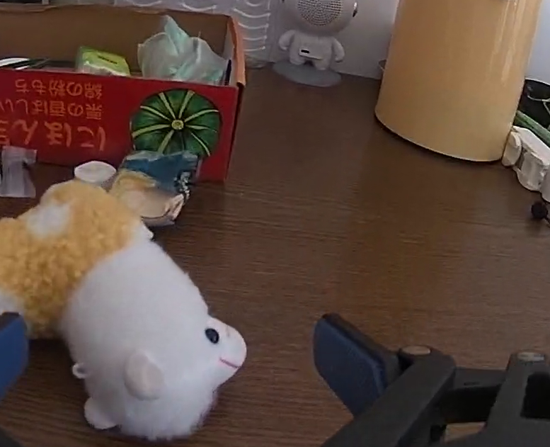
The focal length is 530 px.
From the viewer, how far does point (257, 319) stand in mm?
258

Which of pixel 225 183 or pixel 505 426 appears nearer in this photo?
pixel 505 426

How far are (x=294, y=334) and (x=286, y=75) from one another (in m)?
0.407

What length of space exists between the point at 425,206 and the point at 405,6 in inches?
8.09

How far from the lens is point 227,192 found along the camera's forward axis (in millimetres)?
353

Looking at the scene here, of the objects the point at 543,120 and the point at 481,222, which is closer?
the point at 481,222

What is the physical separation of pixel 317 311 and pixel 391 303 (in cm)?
4.6

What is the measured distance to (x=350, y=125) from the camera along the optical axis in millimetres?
500

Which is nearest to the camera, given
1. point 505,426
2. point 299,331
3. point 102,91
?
point 505,426

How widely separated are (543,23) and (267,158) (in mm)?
501

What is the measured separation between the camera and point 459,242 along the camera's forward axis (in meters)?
0.355

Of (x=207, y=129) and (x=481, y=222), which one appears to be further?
(x=481, y=222)

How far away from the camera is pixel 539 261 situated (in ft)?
1.164

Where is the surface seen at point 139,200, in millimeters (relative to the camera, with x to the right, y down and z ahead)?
(-76, -13, 287)

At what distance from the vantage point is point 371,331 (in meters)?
0.266

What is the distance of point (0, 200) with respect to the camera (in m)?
0.294

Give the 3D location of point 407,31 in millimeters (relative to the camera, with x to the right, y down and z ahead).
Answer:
(130, -176, 462)

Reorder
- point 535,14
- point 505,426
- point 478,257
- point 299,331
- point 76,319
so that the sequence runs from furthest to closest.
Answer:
point 535,14 → point 478,257 → point 299,331 → point 76,319 → point 505,426

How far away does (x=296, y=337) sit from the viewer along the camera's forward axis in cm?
25.3

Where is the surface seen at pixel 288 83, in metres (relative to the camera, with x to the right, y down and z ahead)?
(0.018, -0.153, 0.571)

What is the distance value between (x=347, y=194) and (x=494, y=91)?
18.8 cm

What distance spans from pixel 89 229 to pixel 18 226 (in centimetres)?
3.0

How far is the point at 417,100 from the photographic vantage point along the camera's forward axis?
0.467m
